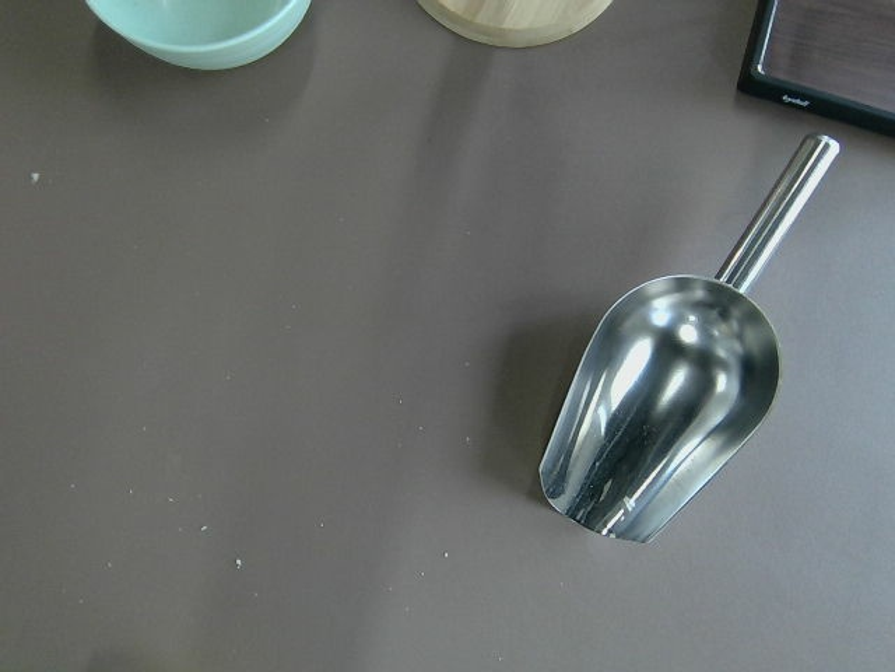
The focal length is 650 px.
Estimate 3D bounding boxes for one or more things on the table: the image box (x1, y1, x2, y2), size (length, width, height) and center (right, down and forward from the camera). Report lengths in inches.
1. metal scoop: [540, 134, 839, 542]; [8.9, 3.7, 2.2]; [5.3, 0.1, 13.6] in

